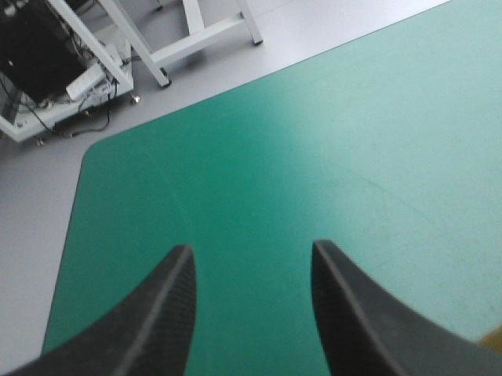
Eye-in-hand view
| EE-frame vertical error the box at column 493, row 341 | 16cm down |
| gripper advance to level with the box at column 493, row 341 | 13cm |
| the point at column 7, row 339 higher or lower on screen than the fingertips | Lower |
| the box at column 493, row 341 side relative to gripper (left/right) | Right |
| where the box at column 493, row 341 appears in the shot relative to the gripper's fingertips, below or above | Below |
